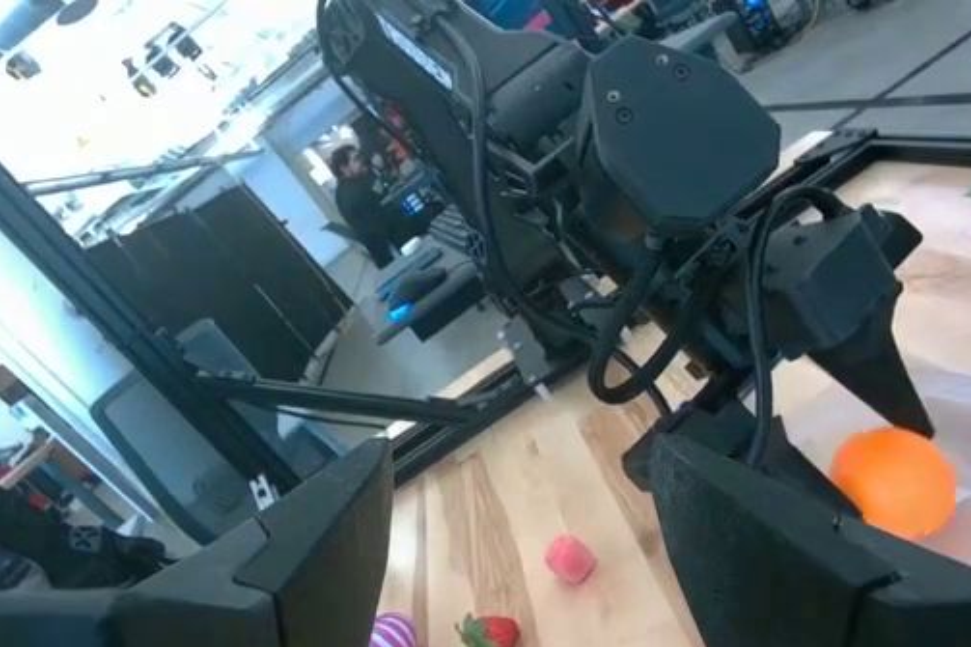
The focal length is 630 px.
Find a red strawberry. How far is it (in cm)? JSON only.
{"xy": [489, 634], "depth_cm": 41.3}
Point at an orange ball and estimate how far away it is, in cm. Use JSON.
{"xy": [892, 472], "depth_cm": 29.3}
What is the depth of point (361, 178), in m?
4.315
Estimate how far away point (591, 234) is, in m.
0.308
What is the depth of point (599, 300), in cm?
67.2
